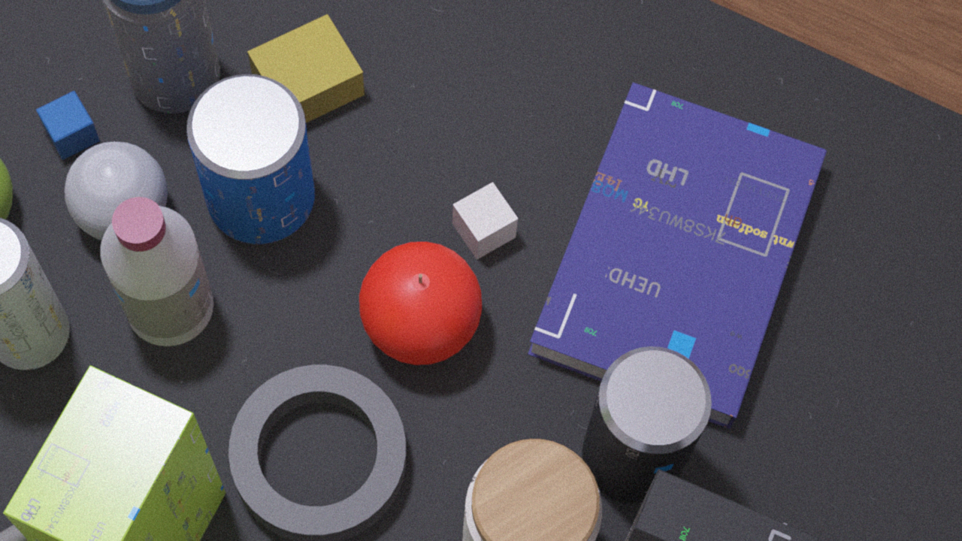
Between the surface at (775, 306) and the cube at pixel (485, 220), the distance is 20.5 centimeters.
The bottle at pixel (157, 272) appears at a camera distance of 102.4 centimeters.
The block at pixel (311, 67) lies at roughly 116.6 centimeters from the camera.
